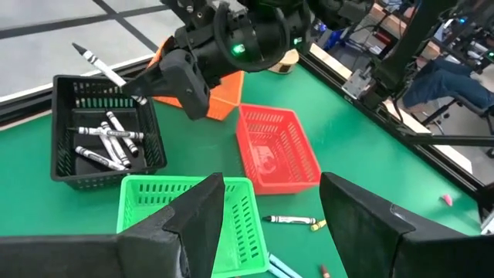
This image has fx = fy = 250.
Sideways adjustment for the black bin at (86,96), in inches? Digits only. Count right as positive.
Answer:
-9.4
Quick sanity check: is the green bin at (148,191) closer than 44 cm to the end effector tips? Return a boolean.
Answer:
True
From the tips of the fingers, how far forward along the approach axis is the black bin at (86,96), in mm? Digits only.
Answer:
250
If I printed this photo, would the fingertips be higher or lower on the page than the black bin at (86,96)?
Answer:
Lower
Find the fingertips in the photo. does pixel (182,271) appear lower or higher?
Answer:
Lower
